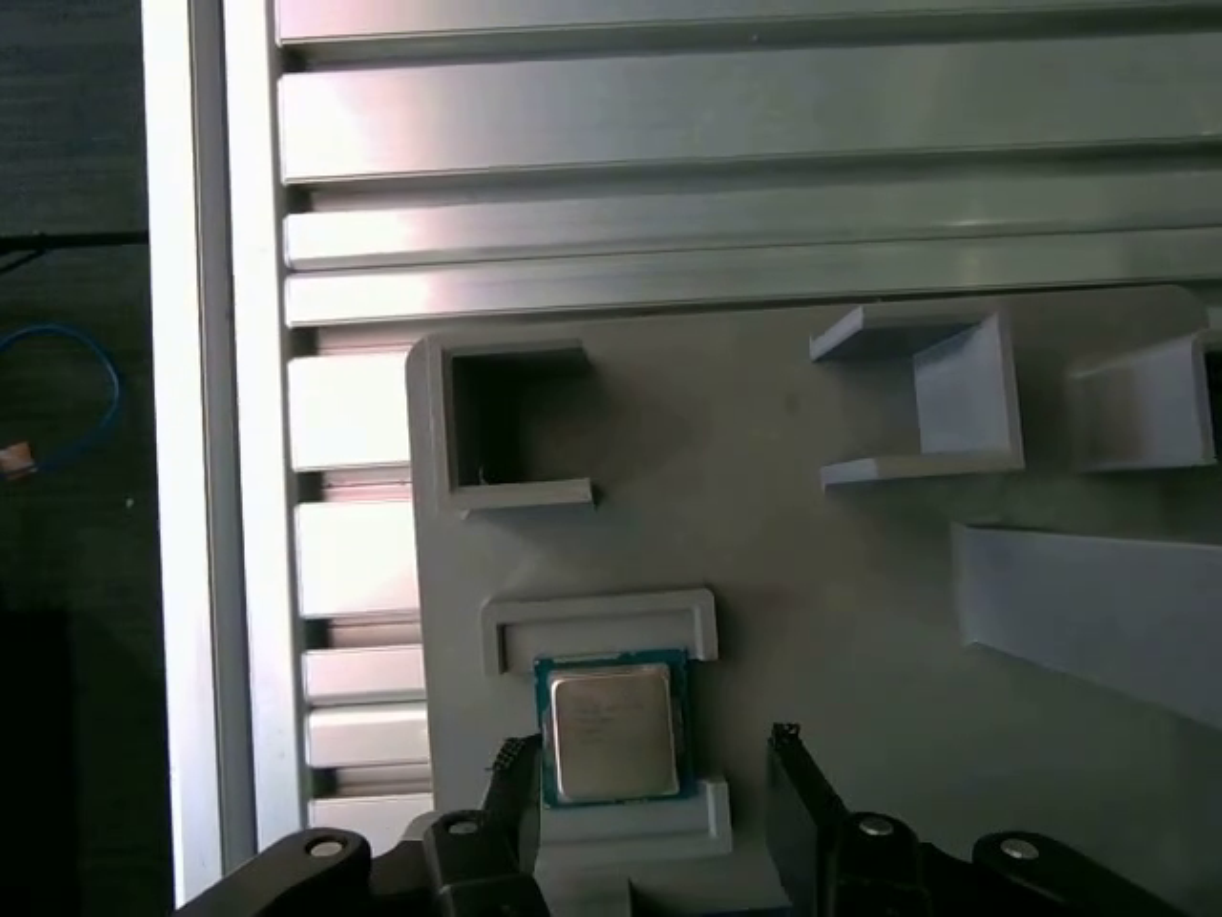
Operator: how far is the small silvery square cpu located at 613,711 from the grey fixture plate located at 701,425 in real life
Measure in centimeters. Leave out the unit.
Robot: 7.6
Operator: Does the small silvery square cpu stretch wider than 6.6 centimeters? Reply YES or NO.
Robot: NO
